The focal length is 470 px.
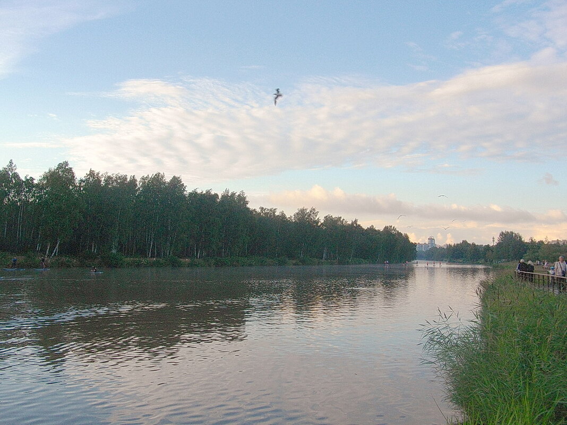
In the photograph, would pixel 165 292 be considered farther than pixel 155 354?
Yes

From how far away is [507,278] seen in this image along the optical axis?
2769 cm

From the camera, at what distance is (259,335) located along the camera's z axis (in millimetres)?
21047

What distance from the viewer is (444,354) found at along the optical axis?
42.5 feet

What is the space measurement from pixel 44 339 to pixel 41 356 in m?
3.01

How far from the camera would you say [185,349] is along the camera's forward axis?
57.9 ft

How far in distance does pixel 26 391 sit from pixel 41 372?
196 centimetres

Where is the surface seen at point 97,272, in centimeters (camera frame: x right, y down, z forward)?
(-2473, 797, 6241)

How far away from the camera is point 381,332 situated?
22.2 metres

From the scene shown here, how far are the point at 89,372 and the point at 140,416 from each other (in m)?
4.36

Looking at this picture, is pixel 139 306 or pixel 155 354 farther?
pixel 139 306

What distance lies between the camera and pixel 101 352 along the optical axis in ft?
55.6

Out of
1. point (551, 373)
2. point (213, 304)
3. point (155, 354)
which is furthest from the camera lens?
point (213, 304)

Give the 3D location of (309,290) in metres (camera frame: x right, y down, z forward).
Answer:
(2.60, 7.72, 46.44)

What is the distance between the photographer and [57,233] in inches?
2872

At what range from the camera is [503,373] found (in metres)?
9.62

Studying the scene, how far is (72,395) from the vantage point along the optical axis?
12.2 metres

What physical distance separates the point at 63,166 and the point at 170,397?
251 ft

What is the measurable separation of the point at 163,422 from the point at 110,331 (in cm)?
1151

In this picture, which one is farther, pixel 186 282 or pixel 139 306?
pixel 186 282

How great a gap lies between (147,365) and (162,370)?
765 mm

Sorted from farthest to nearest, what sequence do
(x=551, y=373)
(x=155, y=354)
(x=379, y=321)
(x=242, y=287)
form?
(x=242, y=287), (x=379, y=321), (x=155, y=354), (x=551, y=373)

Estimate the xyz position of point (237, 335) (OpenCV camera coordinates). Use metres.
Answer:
(-2.03, 5.44, 20.73)
